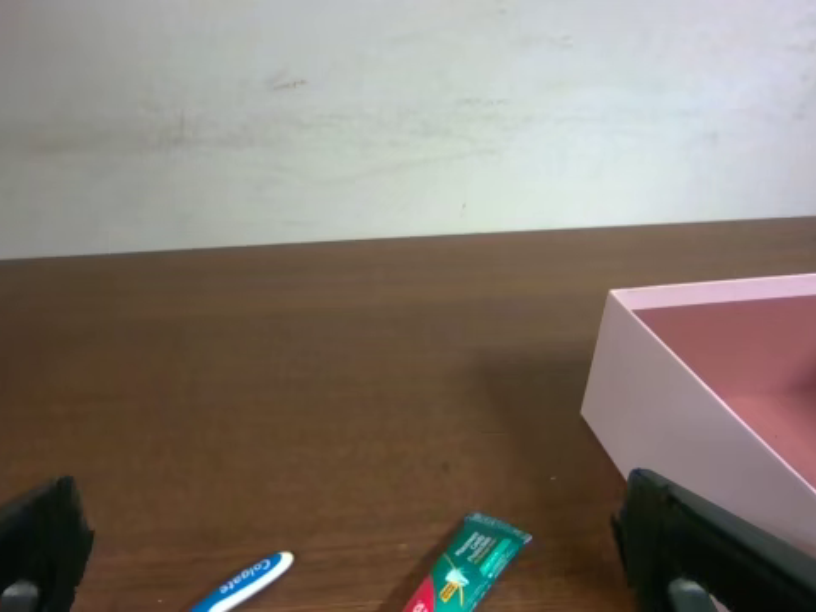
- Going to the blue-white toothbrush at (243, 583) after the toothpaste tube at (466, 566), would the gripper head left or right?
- left
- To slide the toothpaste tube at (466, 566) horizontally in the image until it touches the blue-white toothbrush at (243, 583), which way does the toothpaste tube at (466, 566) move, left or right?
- left
